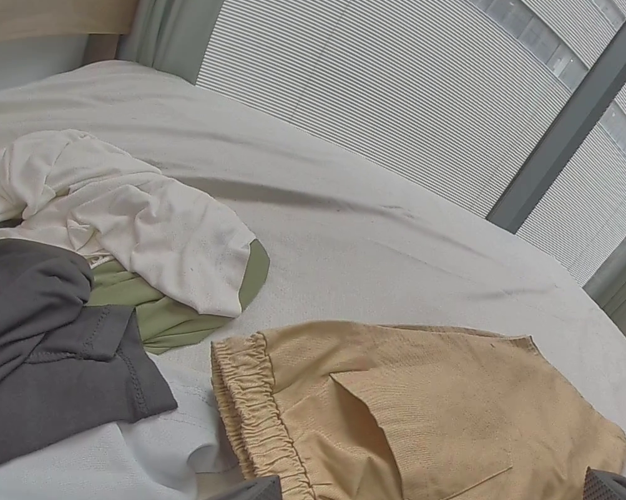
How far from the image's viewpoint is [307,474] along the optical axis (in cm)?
15.0

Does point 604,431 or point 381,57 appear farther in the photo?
point 381,57

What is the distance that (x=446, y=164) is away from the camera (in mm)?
1254

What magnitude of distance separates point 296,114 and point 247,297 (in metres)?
1.00

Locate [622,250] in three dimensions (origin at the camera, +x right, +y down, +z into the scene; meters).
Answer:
(1.572, -0.081, 1.185)

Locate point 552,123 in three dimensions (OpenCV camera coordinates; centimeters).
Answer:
(98.5, -61.8, 114.6)

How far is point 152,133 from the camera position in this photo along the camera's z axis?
544 millimetres

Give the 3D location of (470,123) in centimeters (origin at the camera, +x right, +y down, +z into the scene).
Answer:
(59.0, -53.3, 117.5)

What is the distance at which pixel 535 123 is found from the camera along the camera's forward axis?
1.16 meters

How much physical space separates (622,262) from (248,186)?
1.80m

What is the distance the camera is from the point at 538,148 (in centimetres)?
119.2

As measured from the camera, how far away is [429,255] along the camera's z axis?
562 mm

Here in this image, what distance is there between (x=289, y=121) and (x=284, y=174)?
659 millimetres

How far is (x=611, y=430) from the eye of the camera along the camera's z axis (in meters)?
0.26

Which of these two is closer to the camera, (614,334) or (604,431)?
(604,431)

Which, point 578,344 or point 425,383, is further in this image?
point 578,344

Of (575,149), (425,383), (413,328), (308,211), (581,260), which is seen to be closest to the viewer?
(425,383)

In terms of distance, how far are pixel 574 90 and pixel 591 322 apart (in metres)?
1.06

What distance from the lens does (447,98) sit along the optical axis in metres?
1.13

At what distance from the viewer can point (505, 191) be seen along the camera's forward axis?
4.293 ft

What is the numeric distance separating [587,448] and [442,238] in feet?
1.71

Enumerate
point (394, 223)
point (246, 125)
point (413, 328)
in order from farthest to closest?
point (246, 125) > point (394, 223) > point (413, 328)

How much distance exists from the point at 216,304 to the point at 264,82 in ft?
3.44
